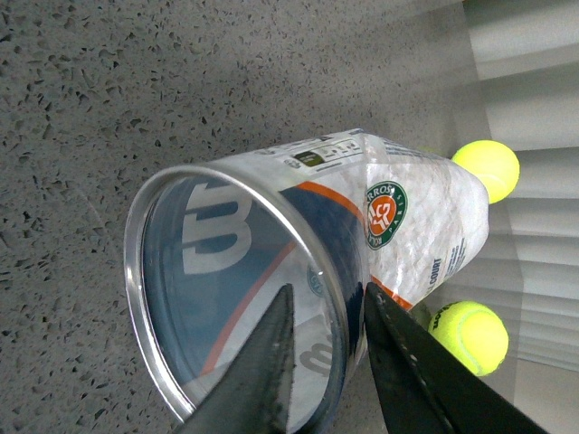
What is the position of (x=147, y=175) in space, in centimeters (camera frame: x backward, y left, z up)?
(-11.8, 4.6, 1.5)

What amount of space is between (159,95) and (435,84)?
0.33m

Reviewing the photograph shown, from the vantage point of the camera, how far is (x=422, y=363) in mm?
69

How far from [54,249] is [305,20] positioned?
0.16 m

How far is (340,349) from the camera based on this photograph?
8.1 cm

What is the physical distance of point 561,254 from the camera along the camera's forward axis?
0.72 m

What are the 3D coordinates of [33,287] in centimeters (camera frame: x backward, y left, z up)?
(-9.4, 6.7, -1.7)

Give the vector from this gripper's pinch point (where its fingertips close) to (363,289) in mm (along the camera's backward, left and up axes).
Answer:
(0, -12, 2)

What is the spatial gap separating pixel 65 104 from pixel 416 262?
14.1 centimetres

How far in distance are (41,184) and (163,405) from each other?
8.2 cm

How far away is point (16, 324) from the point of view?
9.1 centimetres

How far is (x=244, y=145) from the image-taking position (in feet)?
0.50

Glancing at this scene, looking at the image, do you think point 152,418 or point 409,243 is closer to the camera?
point 152,418

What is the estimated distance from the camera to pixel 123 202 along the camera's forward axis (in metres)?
0.11

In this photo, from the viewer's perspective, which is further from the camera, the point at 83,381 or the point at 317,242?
the point at 83,381

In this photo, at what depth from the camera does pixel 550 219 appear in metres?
0.67

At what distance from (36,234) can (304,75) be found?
142 millimetres

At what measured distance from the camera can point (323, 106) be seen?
20.0cm

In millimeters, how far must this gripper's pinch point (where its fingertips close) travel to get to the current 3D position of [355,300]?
13

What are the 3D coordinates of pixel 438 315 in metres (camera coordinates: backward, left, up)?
(-0.339, -0.141, -0.087)

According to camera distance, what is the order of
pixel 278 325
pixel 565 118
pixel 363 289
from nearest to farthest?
pixel 278 325
pixel 363 289
pixel 565 118

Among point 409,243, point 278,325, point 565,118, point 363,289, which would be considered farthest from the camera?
point 565,118

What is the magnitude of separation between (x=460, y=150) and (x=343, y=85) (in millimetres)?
224

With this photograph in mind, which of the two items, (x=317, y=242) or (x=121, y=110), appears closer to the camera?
(x=317, y=242)

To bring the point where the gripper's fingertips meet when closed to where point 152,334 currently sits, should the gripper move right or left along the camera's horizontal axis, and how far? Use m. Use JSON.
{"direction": "left", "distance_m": 0.054}

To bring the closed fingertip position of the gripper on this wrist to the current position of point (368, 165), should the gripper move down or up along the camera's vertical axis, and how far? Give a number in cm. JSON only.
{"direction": "up", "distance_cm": 4.2}

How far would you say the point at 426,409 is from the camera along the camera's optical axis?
6.5 centimetres
